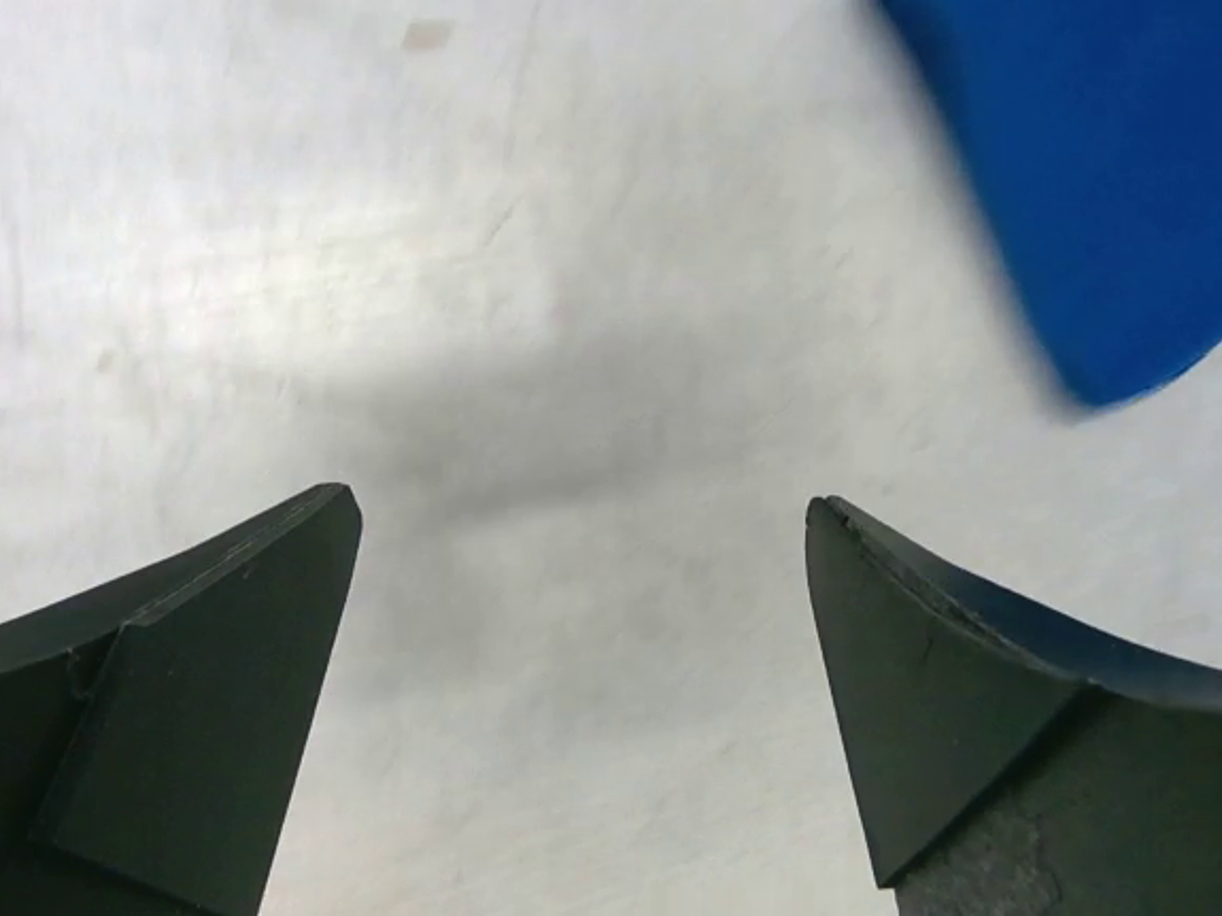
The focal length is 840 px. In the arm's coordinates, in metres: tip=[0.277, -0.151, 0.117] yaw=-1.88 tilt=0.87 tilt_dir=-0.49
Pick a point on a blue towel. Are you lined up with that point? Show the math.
Blue towel: at (1099, 39)
Going straight down, the gripper lands at: (520, 460)
Error right in the image ≈ 0.182 m
Error up in the image ≈ 0.135 m
Image right, in the arm's axes = (cos(yaw), sin(yaw)) = (cos(-1.88), sin(-1.88)) = (-0.304, -0.953)
Image up, in the arm's axes = (-sin(yaw), cos(yaw)) = (0.953, -0.304)
Move = error right · image right + error up · image up = 0.182 · (-0.304, -0.953) + 0.135 · (0.953, -0.304) = (0.073, -0.214) m
Goal = tip + move = (0.277, -0.151) + (0.073, -0.214) = (0.350, -0.365) m
Length of the move = √(0.073² + (-0.214)²) = 0.226 m
Lined up (within 0.02 m)? 0.226 ≥ 0.02, so no
